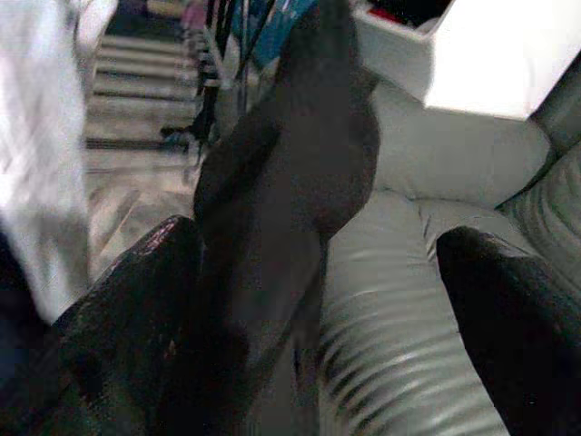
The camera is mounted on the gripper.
distance camera the point at (158,241)
(Unit: mm) No need to be exact. Digits only.
Answer:
81
I'm trying to figure out if the point at (419,419) or the point at (501,54) is closer to the camera. Which?
Answer:
point at (419,419)
what is distance between the point at (501,54) and the point at (158,241)
(Unit: mm) No need to be exact. Digits only.
Answer:
759
What distance is the point at (447,233) from the camera at? (Unit: mm) No need to be exact. Digits only.
Answer:
98
camera to the point at (153,203) distance pls
(Unit: mm) No need to be exact. Digits only.
Answer:
1105
distance from camera to the point at (442,396)? (Unit: mm) No need to be exact. Digits only.
Answer:
375
what is distance of the point at (576,248) to the camera
(Unit: mm) No need to be exact. Digits only.
Answer:
631
